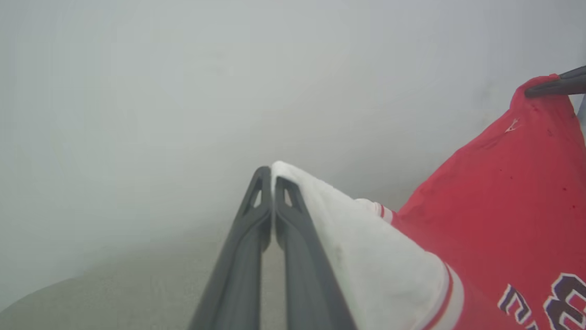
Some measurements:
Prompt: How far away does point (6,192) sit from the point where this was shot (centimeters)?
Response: 39.7

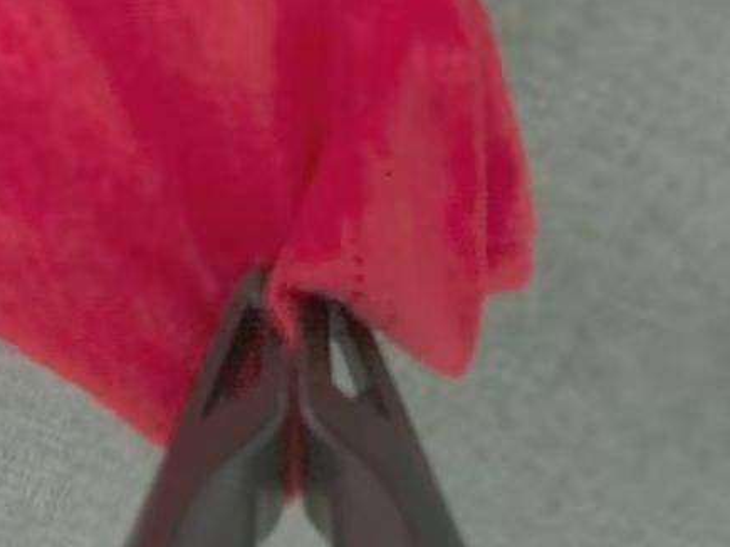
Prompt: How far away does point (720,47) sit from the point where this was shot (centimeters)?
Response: 14.1

